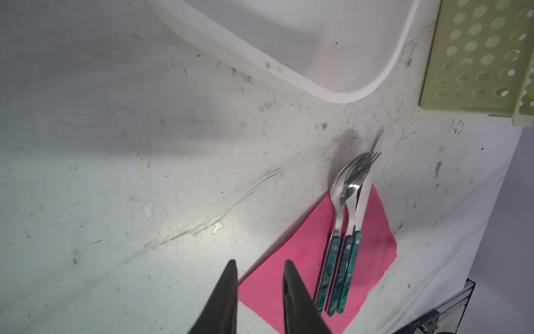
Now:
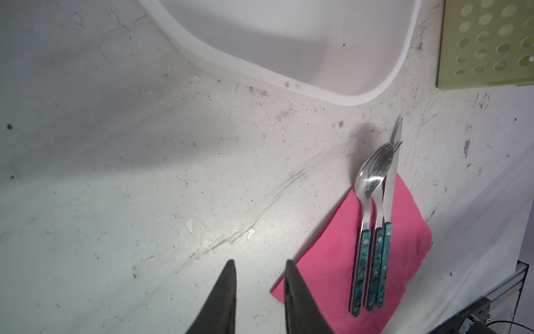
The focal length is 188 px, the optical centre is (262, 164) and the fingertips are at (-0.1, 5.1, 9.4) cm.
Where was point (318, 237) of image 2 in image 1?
[288, 239]
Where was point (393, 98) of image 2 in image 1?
[378, 109]
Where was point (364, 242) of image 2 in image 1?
[333, 248]
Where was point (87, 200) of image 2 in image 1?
[20, 166]
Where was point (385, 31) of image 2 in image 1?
[377, 33]
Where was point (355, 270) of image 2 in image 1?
[321, 275]
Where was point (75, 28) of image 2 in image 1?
out of view
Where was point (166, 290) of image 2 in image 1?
[112, 280]
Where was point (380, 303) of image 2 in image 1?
[341, 309]
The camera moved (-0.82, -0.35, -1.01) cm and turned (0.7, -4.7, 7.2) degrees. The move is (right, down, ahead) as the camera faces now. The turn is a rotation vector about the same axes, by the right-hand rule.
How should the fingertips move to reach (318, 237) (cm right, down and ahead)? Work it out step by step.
Match in image 1: (288, 239)
Lens distortion: small
With the camera's turn undone = (288, 239) rotated by (-0.7, 4.7, -7.2) degrees = (314, 238)
Shift in x = 314 − 318 = -4 px, too small to triangulate
Depth ≈ 20.1 cm
Right of the camera ≈ 6.0 cm
Down from the camera ≈ 7.3 cm
Offset = (right, down, depth) − fingertips = (6.0, 7.3, 20.1) − (-0.1, 5.1, 9.4) = (6.1, 2.2, 10.7) cm
Between the fingers? no
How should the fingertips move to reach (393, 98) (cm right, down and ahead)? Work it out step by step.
Match in image 1: (378, 109)
Lens distortion: small
With the camera's turn undone = (378, 109) rotated by (-0.7, 4.7, -7.2) degrees = (392, 93)
Shift in y = 93 − 98 = -5 px, too small to triangulate
Depth ≈ 21.7 cm
Right of the camera ≈ 15.2 cm
Down from the camera ≈ -7.1 cm
Offset = (right, down, depth) − fingertips = (15.2, -7.1, 21.7) − (-0.1, 5.1, 9.4) = (15.3, -12.2, 12.3) cm
Between the fingers? no
